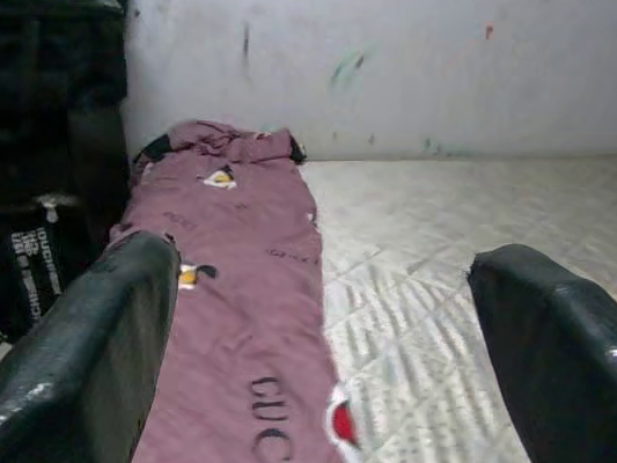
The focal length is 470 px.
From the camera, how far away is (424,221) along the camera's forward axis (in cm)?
110.8

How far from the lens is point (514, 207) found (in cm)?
118.9

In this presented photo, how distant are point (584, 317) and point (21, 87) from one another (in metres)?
1.188

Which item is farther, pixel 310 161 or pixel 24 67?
pixel 310 161

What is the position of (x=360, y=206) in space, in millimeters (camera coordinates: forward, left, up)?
(1187, -129, 63)

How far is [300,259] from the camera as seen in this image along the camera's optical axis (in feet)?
2.963

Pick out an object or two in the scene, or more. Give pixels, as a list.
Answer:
- white wall [405, 46]

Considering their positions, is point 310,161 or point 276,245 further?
point 310,161

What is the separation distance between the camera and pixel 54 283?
1238 mm

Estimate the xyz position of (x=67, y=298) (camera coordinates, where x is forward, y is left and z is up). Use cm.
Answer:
(6.7, 3.5, -1.0)

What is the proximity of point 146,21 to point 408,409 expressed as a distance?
1262 mm

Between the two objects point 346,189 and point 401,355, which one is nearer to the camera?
point 401,355

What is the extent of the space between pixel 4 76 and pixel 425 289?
0.976 meters

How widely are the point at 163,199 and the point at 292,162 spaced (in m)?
0.416

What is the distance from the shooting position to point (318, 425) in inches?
20.54

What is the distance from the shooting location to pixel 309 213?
1076mm

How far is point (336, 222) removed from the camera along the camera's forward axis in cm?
109.8

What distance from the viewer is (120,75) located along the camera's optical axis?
3.755ft
